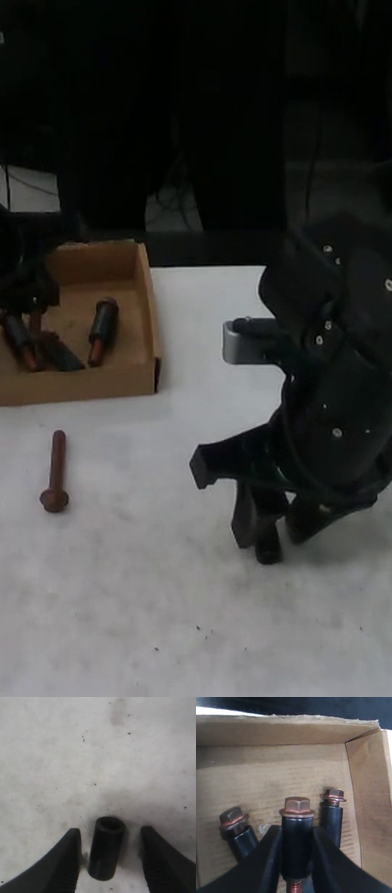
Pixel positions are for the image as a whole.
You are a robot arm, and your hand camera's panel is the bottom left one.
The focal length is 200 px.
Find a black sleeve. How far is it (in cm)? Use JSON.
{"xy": [107, 848], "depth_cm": 11.7}
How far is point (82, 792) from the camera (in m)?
0.127
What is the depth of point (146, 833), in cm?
10.5
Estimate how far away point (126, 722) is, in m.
0.108
